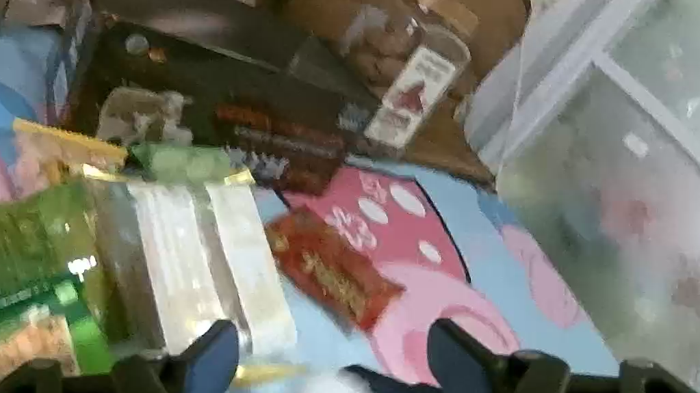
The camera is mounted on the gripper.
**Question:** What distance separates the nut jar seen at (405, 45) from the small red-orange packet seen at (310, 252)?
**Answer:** It's about 218 millimetres.

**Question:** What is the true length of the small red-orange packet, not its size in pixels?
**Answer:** I'd guess 88 millimetres.

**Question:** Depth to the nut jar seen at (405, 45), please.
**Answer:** The camera is 422 millimetres from the nut jar seen at (405, 45).

